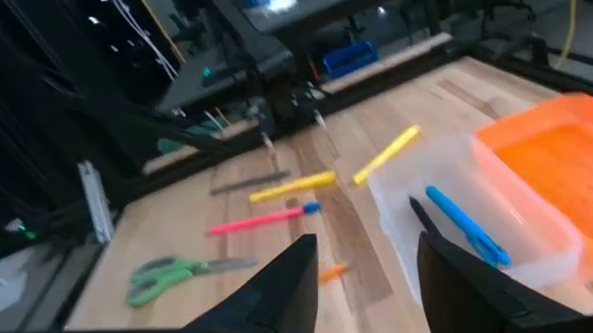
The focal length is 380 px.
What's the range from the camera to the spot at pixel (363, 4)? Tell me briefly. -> Depth: 38.9 inches.
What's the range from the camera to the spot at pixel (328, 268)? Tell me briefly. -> Depth: 15.2 inches.
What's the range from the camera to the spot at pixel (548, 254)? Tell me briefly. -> Depth: 11.3 inches.
